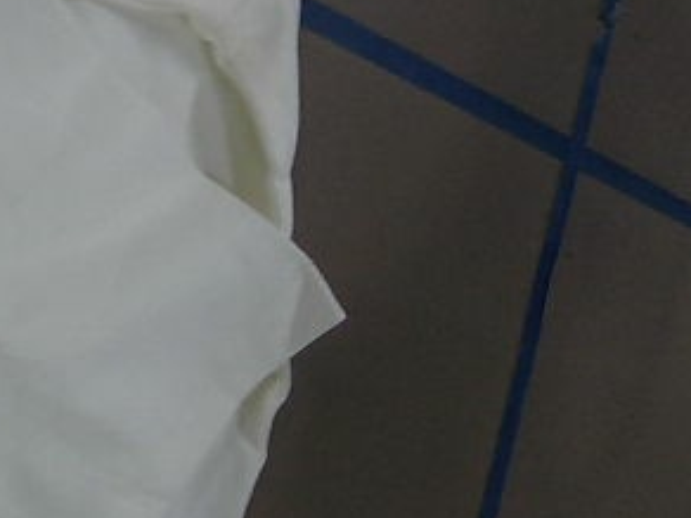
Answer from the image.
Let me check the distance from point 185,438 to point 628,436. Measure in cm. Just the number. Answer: 22.8
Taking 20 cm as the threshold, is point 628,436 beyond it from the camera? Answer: yes
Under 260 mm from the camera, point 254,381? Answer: no
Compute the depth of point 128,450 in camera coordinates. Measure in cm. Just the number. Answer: 31.2
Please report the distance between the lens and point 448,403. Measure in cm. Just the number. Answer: 40.5
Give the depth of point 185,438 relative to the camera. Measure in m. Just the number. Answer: 0.325
